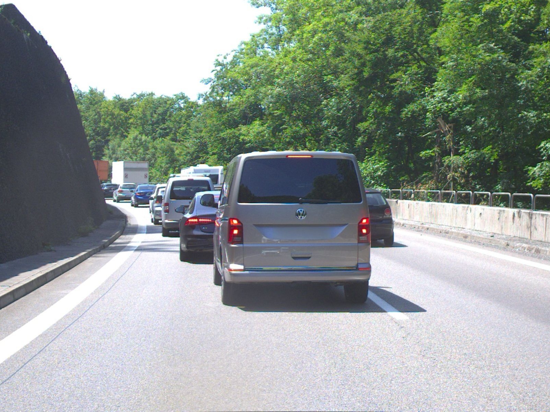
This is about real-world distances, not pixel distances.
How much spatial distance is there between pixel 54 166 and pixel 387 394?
2109 centimetres

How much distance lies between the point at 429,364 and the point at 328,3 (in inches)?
2615

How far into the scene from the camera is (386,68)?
58.9 m

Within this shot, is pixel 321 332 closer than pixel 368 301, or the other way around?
pixel 321 332

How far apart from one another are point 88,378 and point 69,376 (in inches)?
5.8

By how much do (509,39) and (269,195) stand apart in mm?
33951

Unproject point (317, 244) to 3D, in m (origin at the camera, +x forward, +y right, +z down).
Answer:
(13.85, 0.50, 0.45)

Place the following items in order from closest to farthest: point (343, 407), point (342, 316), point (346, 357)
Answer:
point (343, 407), point (346, 357), point (342, 316)

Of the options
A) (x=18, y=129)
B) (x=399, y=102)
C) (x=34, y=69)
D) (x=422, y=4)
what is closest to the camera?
(x=18, y=129)

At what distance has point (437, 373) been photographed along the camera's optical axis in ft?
31.7

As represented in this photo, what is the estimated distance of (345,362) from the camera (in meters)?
10.2

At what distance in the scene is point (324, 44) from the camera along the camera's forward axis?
238 feet

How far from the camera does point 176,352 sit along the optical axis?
1090 cm

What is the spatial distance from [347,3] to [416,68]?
1207 cm

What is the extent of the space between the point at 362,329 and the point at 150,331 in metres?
2.28

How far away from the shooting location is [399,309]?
14.6 metres

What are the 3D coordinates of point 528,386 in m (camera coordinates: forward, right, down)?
(9.06, 1.95, 1.38)

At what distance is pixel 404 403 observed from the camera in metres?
8.31

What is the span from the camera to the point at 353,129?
75.6 m

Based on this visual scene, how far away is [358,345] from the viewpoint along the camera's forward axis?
37.2 feet

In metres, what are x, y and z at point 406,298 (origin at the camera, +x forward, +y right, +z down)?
(16.02, 1.78, 1.25)

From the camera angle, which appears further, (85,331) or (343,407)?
(85,331)

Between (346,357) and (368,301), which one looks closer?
(346,357)
